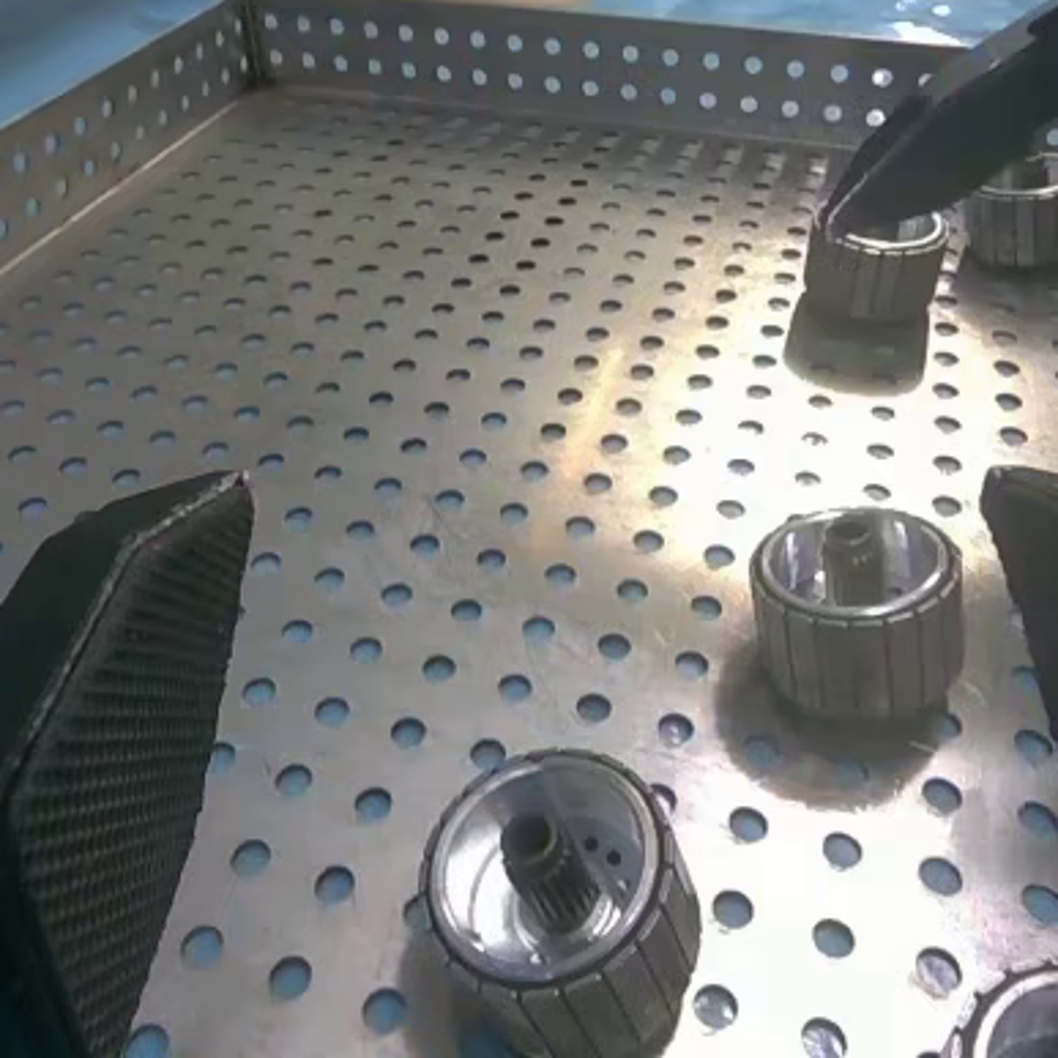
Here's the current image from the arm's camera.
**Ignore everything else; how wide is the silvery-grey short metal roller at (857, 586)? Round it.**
3 cm.

